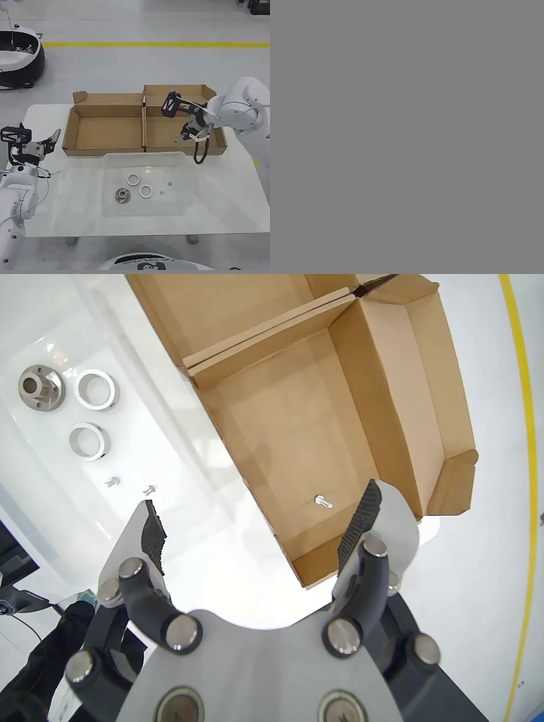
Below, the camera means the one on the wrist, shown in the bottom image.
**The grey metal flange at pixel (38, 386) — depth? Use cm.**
21.9

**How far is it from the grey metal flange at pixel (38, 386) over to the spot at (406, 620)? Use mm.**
391

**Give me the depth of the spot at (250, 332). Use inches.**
8.3

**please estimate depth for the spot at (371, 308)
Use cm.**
23.6

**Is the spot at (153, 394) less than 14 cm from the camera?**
No

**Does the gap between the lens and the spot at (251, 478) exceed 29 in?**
No

